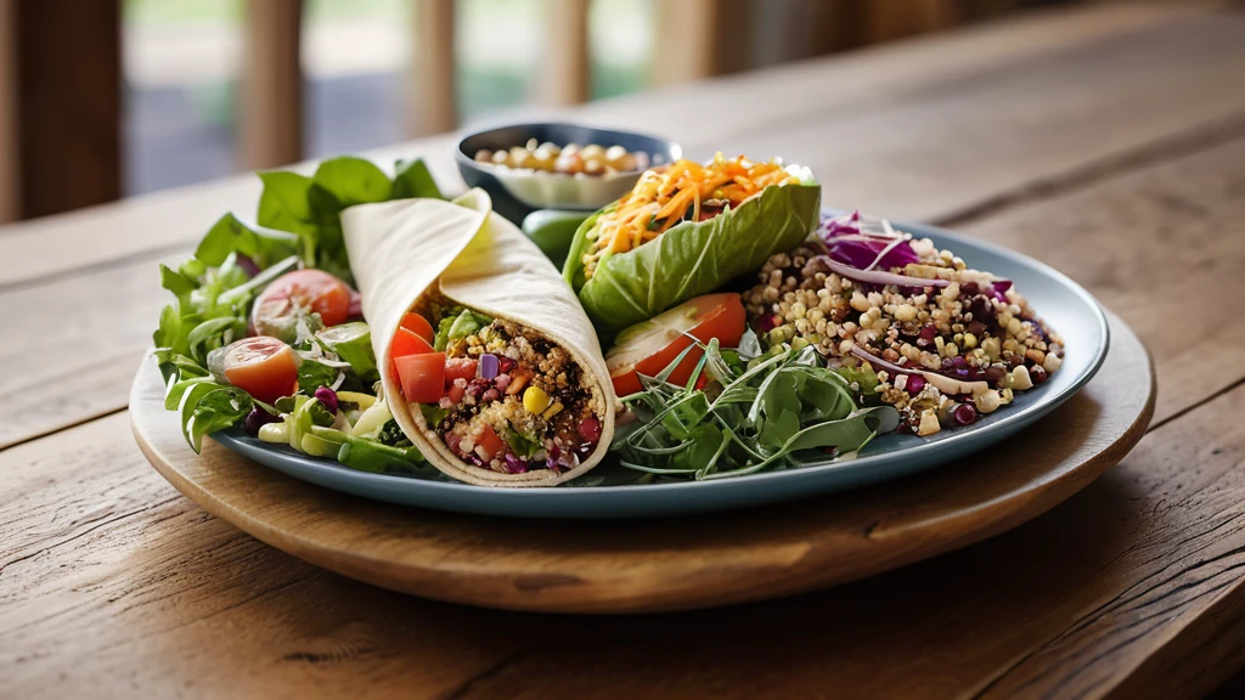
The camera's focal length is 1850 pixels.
The true width of the rolled tortilla is 67 mm.
At its longest, the small dark bowl measures roughly 85 mm.
Of the blue ceramic plate and the rolled tortilla, the one farther from the camera is the rolled tortilla.
